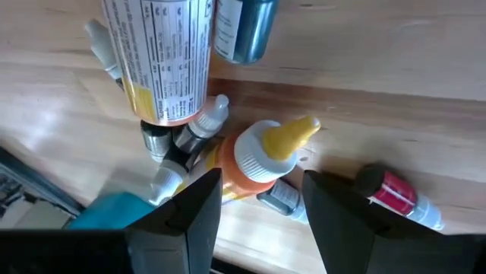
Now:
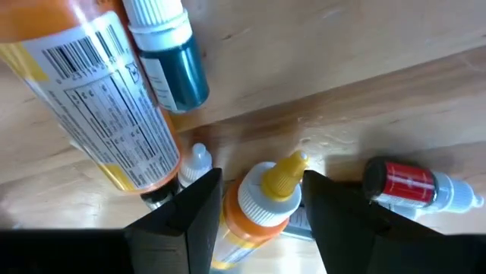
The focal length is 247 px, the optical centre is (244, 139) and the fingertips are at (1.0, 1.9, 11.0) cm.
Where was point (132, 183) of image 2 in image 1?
[155, 113]
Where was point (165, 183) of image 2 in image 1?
[180, 124]
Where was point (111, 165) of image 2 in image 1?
[144, 89]
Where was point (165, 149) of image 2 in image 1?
[198, 92]
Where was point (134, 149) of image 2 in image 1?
[174, 82]
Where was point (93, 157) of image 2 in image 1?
[127, 74]
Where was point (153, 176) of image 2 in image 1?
[178, 113]
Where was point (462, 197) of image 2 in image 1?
[431, 219]
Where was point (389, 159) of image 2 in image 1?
[386, 169]
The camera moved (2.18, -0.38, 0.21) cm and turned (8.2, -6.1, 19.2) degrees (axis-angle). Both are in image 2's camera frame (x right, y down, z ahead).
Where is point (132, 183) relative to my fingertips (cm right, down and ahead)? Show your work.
Same point in image 1: (155, 113)
Lens distortion: small
Corrected for the turn = (155, 113) rotated by (-8.2, 6.1, -19.2) degrees = (185, 174)
Parallax in x = 185 - 132 = 53 px
Pixels from centre = 185 - 244 = -59 px
Depth = (focal length × move right - pixels from centre × move ahead) / parallax = (247 × 2.18 - (-59) × 0.21) / 53 = (538.46 - (-12.39)) / 53 = 550.85 / 53 = 10.4 cm
Right of the camera = (x - centre x) × depth / focal length = (132 - 244) × 10.4 / 247 = -4.7 cm
Down from the camera = (y - centre y) × depth / focal length = (183 - 139) × 10.4 / 247 = 1.9 cm
Offset = (right, down, depth) - fingertips = (-4.7, 1.9, 10.4) - (1.0, 1.9, 11.0) = (-5.7, 0.0, -0.6) cm
Would closing now pinch that exact spot? no
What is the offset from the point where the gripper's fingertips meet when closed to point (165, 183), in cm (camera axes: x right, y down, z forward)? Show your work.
Same point in image 1: (180, 124)
Lens distortion: small
Corrected for the turn = (180, 124) rotated by (-8.2, 6.1, -19.2) degrees = (211, 176)
Parallax in x = 211 - 165 = 46 px
Pixels from centre = 211 - 244 = -33 px
Depth = (focal length × move right - pixels from centre × move ahead) / parallax = (247 × 2.18 - (-33) × 0.21) / 46 = (538.46 - (-6.93)) / 46 = 545.39 / 46 = 11.9 cm
Right of the camera = (x - centre x) × depth / focal length = (165 - 244) × 11.9 / 247 = -3.8 cm
Down from the camera = (y - centre y) × depth / focal length = (183 - 139) × 11.9 / 247 = 2.1 cm
Offset = (right, down, depth) - fingertips = (-3.8, 2.1, 11.9) - (1.0, 1.9, 11.0) = (-4.8, 0.2, 0.9) cm
Would closing now pinch that exact spot? maybe
